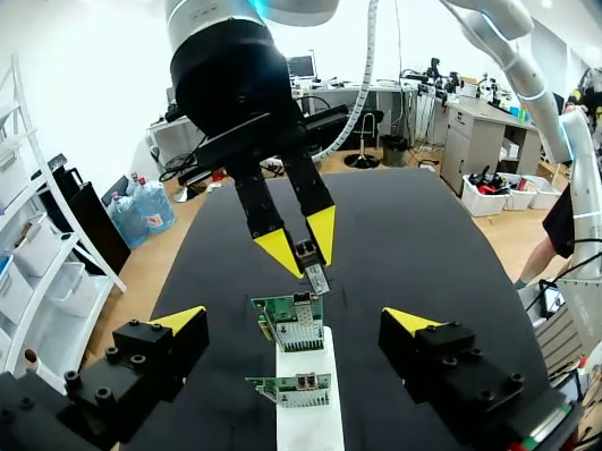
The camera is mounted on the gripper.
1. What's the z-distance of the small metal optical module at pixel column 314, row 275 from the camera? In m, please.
0.176 m
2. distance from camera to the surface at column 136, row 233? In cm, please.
165.7 cm
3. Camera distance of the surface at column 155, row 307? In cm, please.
37.1 cm
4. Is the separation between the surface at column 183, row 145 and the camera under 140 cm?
no
